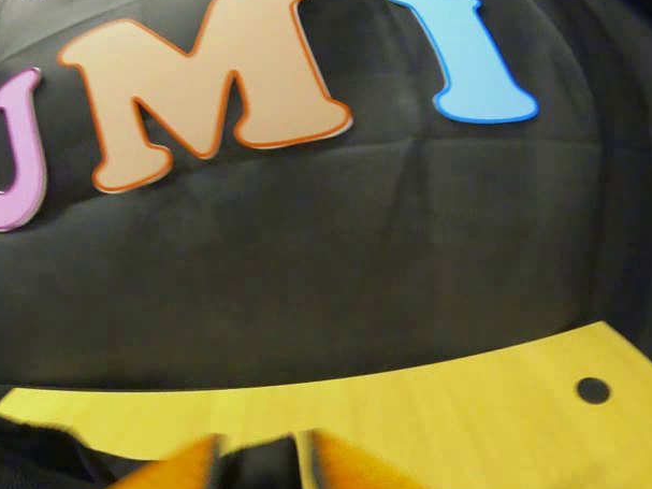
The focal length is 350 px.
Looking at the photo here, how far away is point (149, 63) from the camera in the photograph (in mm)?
387

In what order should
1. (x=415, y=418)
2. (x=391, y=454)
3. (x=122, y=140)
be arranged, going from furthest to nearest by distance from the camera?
(x=122, y=140)
(x=415, y=418)
(x=391, y=454)

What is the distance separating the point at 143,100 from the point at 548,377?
645 mm

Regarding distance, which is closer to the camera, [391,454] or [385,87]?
[391,454]

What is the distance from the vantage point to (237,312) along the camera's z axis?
0.44 meters

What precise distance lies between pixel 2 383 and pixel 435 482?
78.3cm

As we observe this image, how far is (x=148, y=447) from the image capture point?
0.971ft

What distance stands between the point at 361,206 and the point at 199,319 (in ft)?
0.89

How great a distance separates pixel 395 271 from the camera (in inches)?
17.72

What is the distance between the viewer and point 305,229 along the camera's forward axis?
0.43m

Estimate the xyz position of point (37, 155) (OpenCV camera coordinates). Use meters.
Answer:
(-0.415, -0.189, 0.393)

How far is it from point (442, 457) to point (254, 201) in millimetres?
379

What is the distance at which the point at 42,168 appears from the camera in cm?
39.7

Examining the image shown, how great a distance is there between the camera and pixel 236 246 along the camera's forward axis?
0.43 m

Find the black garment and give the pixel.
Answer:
(4, 469)

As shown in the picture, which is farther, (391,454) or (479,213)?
(479,213)

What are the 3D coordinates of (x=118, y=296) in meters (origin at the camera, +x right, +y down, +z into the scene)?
(-0.287, 0.071, 0.429)

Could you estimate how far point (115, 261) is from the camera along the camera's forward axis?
1.385 feet
